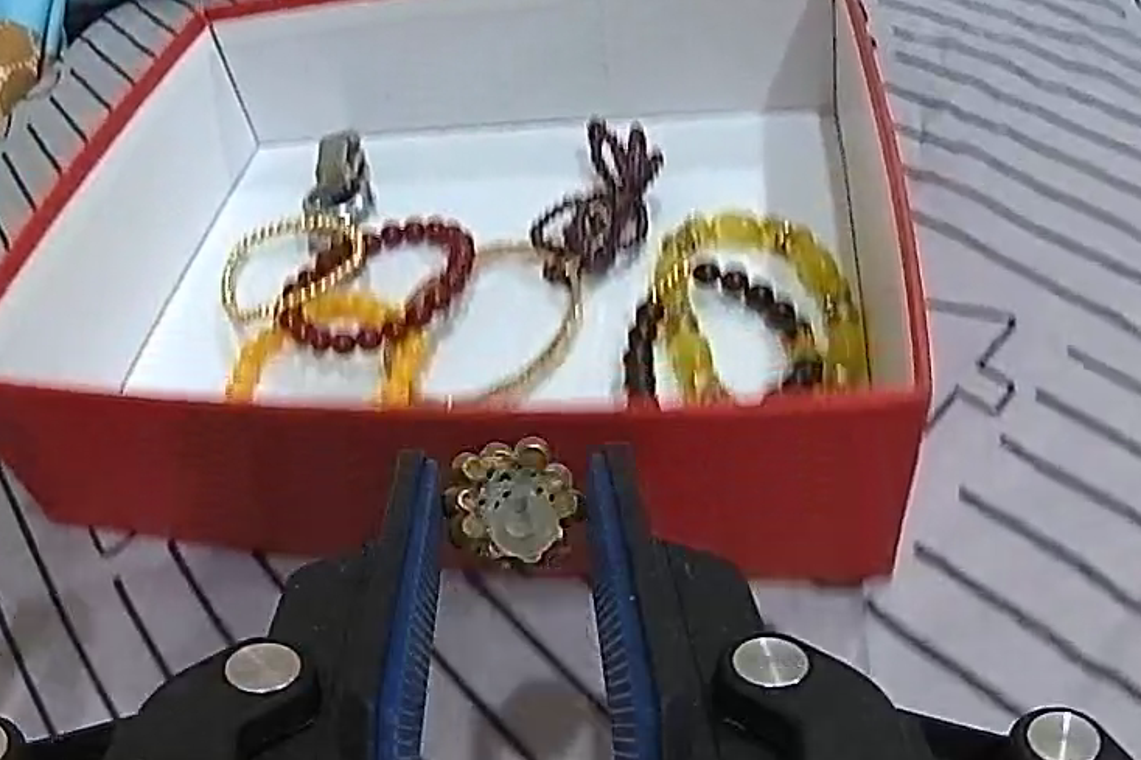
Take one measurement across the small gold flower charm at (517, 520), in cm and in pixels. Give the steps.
Real size ≈ 1.7 cm
Edge pixels: (501, 443), (527, 567)
Apparent size = √((527 − 501)² + (567 − 443)²) = 127 px
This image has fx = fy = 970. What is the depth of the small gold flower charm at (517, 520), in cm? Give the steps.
Distance from the camera = focal length × real size / apparent size = 970 × 1.7 / 127 = 13.0 cm
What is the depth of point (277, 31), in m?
0.34
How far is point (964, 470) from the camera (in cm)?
20.9
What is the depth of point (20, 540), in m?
0.25
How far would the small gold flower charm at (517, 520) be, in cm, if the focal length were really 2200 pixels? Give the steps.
Distance from the camera = focal length × real size / apparent size = 2200 × 1.7 / 127 = 29.4 cm
